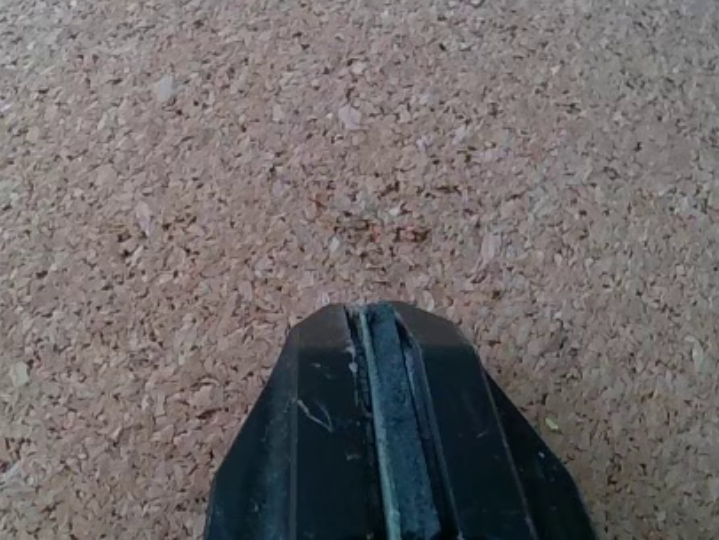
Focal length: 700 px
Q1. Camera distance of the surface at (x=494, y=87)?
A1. Around 5.0 inches

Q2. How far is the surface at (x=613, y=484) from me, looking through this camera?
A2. Around 4.0 inches

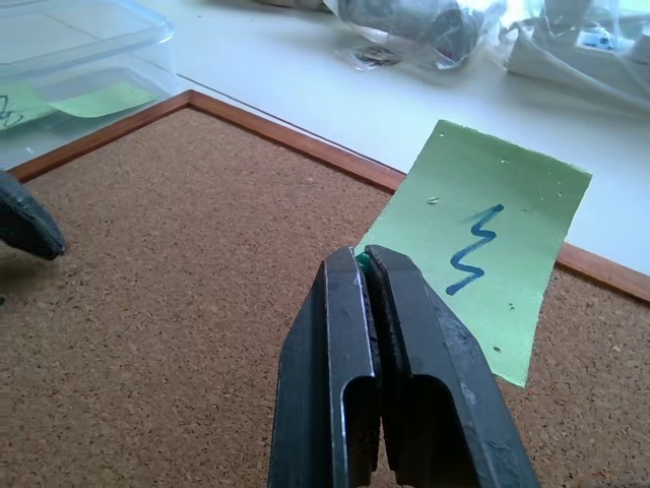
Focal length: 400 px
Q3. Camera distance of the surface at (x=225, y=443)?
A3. Around 5.5 inches

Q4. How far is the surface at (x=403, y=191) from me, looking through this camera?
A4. Around 5.4 inches

